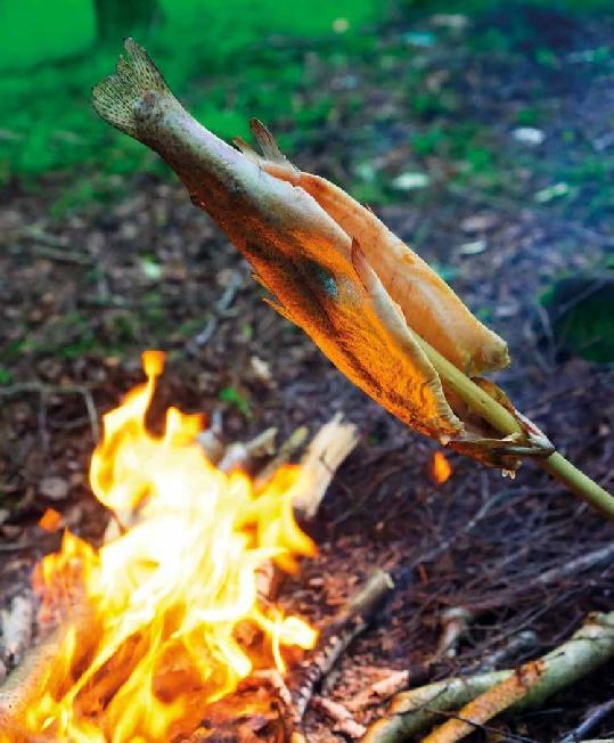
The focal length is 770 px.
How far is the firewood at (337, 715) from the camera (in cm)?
235.0
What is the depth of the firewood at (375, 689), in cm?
244.5
